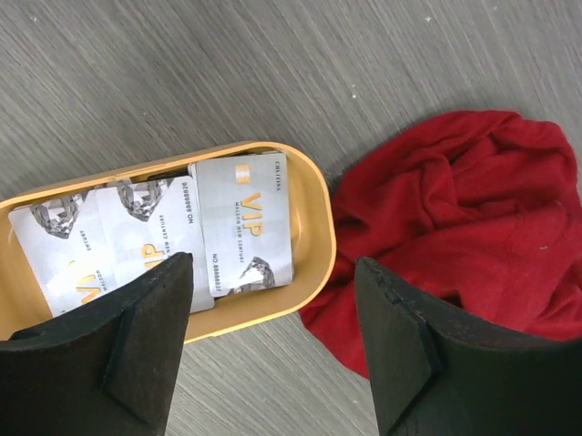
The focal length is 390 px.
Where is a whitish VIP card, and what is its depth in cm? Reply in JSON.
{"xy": [239, 181], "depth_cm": 23.4}
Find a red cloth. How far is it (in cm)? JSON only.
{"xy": [456, 206], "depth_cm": 23.1}
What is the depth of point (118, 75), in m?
0.220
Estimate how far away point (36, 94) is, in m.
0.212
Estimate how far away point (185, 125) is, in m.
0.236
